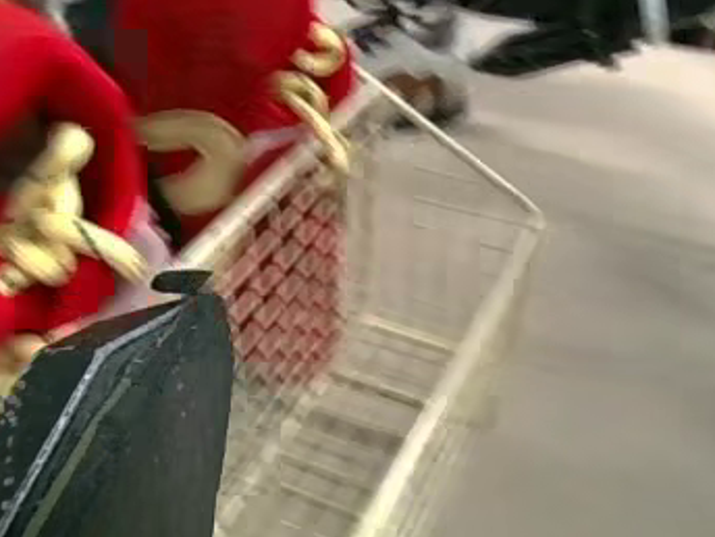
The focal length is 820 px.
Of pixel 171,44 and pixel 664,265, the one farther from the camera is pixel 664,265.
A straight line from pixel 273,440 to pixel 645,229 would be 25.1 cm long.
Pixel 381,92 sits 28.3 cm from the camera.
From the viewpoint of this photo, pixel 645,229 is 46.4 cm away.
